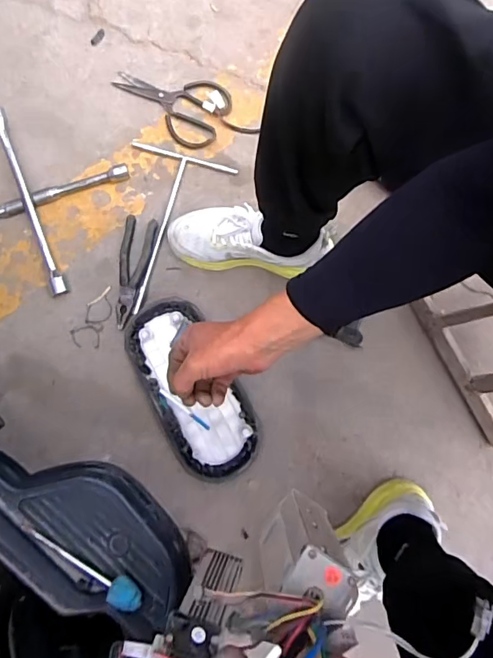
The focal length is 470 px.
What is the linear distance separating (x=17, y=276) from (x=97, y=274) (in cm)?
13.3

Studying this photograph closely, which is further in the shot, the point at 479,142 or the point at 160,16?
the point at 160,16

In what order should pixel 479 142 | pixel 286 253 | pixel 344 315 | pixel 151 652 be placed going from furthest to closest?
pixel 286 253
pixel 344 315
pixel 479 142
pixel 151 652

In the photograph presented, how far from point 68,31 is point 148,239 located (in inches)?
17.00

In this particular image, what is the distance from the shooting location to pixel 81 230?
0.778 meters

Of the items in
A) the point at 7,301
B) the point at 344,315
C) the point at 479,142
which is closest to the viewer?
the point at 479,142

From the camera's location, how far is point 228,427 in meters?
0.750

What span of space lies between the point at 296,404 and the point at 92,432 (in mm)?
326

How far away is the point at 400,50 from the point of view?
0.309 metres

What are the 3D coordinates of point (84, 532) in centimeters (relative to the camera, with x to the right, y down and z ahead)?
(-14.7, 17.8, 45.5)

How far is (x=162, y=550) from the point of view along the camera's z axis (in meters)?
0.444

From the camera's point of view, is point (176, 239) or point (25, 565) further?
point (176, 239)

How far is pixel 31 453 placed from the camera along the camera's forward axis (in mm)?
746

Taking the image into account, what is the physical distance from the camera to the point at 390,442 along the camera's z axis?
0.774 meters

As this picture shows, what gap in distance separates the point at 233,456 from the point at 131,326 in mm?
255

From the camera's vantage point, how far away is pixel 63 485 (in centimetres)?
45.5

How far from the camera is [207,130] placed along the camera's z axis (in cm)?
80.1

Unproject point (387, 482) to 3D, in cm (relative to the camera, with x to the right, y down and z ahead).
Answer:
(21.2, 22.2, 75.8)

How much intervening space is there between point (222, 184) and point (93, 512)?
558 millimetres

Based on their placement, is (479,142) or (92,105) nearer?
(479,142)

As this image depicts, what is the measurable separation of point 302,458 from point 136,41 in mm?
790

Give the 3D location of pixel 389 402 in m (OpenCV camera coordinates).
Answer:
(0.230, 0.109, 0.788)

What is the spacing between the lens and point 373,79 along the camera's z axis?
331mm
